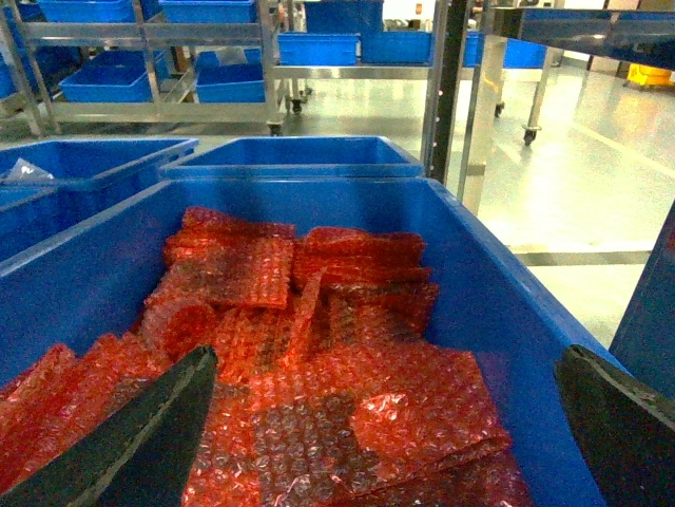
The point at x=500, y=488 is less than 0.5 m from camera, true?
yes

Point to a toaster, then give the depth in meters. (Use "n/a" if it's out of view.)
n/a

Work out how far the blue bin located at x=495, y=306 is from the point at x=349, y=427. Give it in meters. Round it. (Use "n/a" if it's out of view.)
approx. 0.12 m

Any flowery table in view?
no

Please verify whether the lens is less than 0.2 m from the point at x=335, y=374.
no

